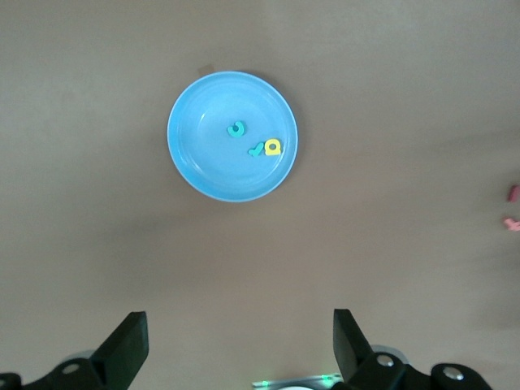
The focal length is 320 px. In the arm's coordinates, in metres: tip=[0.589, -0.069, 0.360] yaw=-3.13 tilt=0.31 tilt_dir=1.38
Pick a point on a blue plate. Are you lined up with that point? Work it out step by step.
Blue plate: pixel (212, 156)
Going straight down, the gripper lands at: (269, 151)
Offset right in the picture ≈ -0.093 m
Offset up in the picture ≈ -0.009 m
Picture right, in the arm's axes = (cos(yaw), sin(yaw)) = (cos(-3.13), sin(-3.13)) = (-1.000, -0.012)
Picture up, in the arm's axes = (-sin(yaw), cos(yaw)) = (0.012, -1.000)
Move = offset right · picture right + offset up · picture up = -0.093 · (-1.000, -0.012) + (-0.009) · (0.012, -1.000) = (0.093, 0.010) m
Target = tip + move = (0.589, -0.069) + (0.093, 0.010) = (0.682, -0.059) m
Distance to move = √(0.093² + 0.010²) = 0.094 m
Lined up (within 0.02 m)? 0.094 ≥ 0.02, so no
